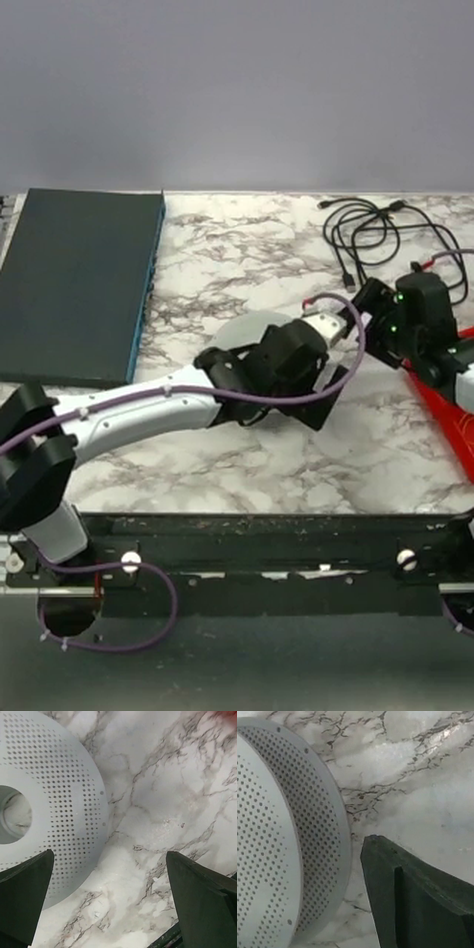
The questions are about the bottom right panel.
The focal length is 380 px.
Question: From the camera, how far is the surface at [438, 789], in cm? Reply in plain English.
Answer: The camera is 24.2 centimetres from the surface at [438, 789].

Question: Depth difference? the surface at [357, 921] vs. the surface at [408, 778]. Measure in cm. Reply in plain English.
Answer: 3.8 centimetres, approximately.

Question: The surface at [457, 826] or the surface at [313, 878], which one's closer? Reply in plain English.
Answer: It's the surface at [457, 826].

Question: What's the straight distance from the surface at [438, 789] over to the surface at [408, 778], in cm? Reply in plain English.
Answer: I get 2.0 centimetres.

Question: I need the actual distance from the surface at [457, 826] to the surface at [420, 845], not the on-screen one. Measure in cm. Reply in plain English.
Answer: 2.6 centimetres or so.

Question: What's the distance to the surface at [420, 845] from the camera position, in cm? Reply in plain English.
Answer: 25.5 centimetres from the camera.

